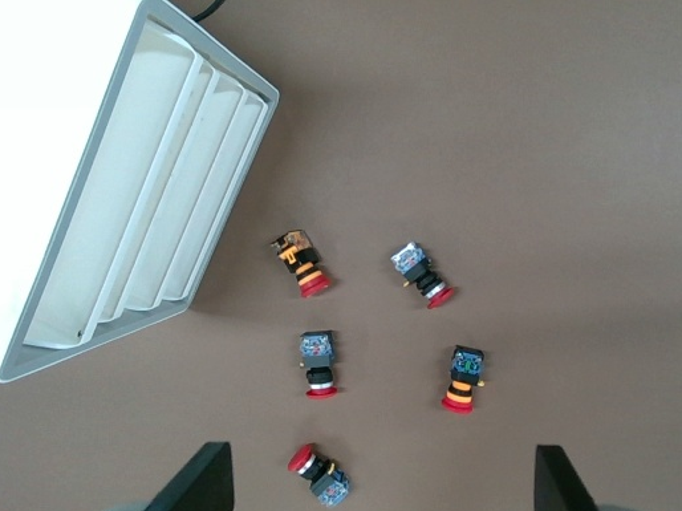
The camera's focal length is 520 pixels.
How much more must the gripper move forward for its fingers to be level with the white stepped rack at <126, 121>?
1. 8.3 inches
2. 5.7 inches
1.

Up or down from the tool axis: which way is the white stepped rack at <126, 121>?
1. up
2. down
1.

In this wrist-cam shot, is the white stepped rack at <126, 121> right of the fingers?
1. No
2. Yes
1.

